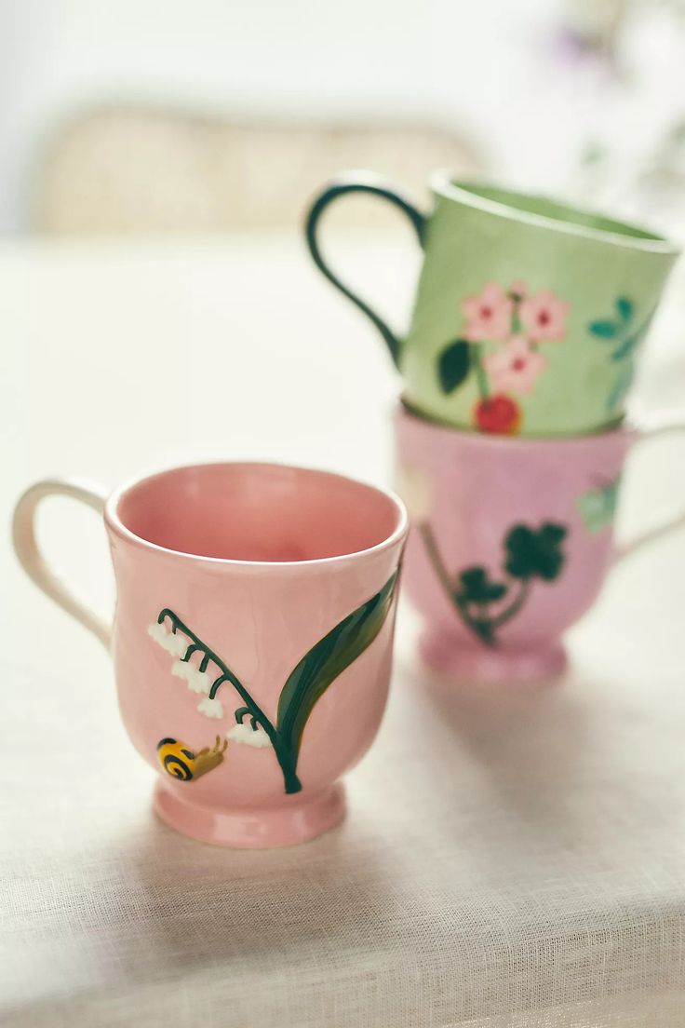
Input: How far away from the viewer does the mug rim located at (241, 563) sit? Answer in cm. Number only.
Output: 48.5
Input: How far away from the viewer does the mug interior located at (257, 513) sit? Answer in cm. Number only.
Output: 57.3
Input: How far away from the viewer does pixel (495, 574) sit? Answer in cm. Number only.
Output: 62.4
